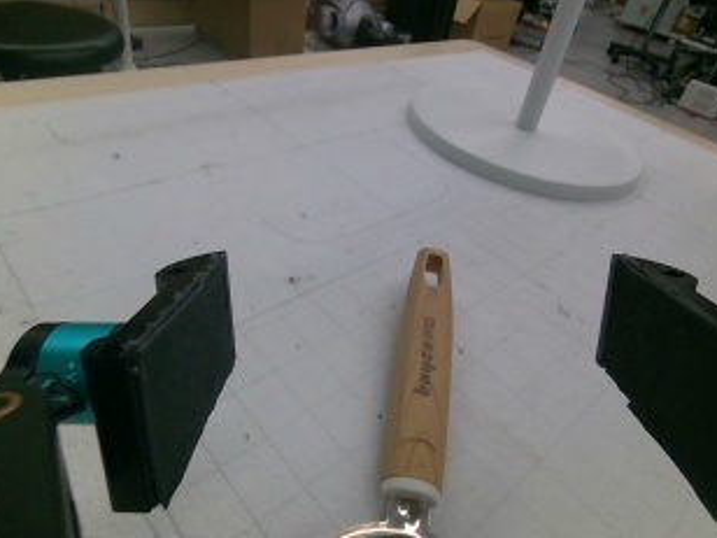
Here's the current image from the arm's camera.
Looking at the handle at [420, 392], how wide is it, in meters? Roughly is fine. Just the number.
0.02
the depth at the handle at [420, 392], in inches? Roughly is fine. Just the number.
8
